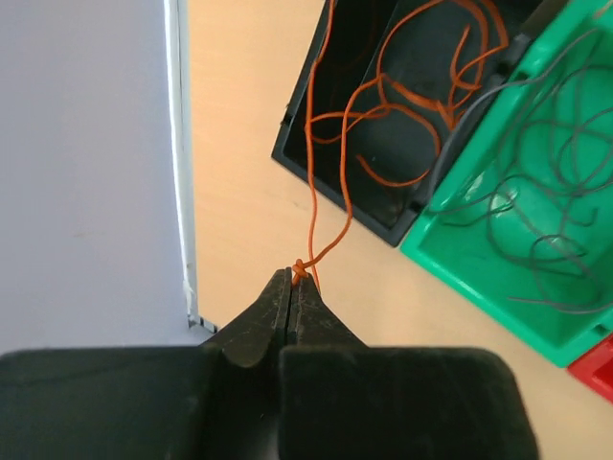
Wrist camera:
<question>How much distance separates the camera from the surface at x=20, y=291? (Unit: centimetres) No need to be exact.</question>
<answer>38 cm.</answer>
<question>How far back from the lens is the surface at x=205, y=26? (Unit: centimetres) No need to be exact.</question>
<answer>39 cm.</answer>
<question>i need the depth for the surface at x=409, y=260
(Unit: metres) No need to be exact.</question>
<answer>0.34 m.</answer>
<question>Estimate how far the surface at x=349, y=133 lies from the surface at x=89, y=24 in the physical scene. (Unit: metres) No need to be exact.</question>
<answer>0.27 m.</answer>
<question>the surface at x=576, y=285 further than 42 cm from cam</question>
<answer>No.</answer>
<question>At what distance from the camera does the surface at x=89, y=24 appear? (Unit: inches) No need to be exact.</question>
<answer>14 in.</answer>
